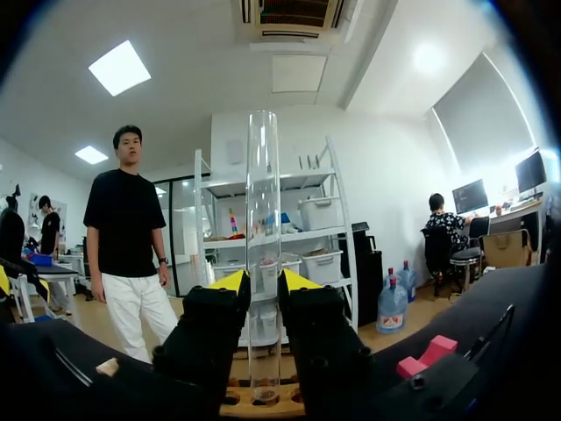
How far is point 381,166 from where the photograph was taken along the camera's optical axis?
1.91m

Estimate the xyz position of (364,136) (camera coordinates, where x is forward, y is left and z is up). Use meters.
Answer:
(1.993, -1.182, 0.852)

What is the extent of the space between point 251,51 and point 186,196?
8.865 feet

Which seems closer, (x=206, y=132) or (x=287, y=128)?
(x=287, y=128)

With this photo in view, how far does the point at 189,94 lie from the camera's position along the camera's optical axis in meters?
1.70

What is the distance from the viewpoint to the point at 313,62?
1.41 meters

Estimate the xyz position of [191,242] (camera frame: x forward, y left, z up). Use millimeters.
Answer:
(3075, 1400, -683)

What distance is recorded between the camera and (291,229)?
4.615ft

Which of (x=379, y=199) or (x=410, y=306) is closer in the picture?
(x=410, y=306)

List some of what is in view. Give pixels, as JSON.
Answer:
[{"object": "clear glass test tube", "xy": [261, 202]}, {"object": "wooden rack", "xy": [250, 406]}]

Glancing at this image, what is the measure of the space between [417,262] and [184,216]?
3732mm

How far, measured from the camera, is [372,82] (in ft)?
4.99

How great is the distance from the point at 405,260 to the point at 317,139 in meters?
1.71

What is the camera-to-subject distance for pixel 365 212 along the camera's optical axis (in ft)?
6.00

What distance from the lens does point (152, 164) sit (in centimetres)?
312.0

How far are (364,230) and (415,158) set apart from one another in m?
1.37

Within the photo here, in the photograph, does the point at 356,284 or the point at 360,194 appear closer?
the point at 356,284

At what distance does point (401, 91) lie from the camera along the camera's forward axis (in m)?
1.55
